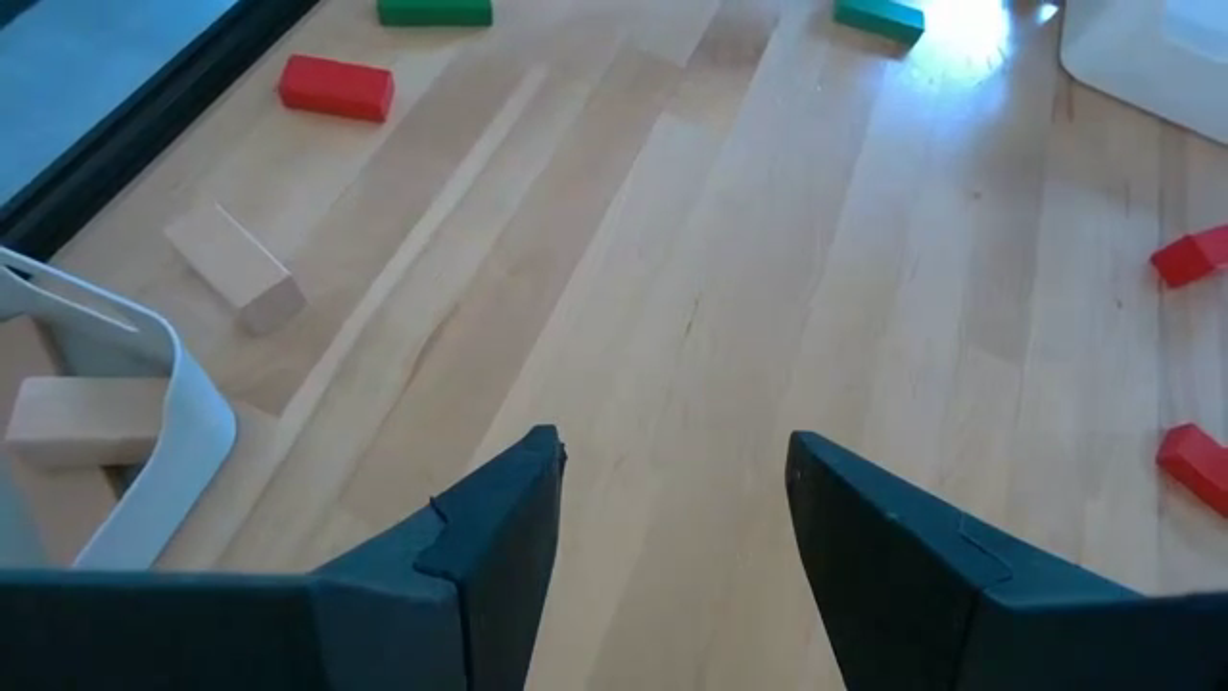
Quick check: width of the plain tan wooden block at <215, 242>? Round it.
~0.03 m
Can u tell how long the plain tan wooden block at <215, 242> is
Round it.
~0.07 m
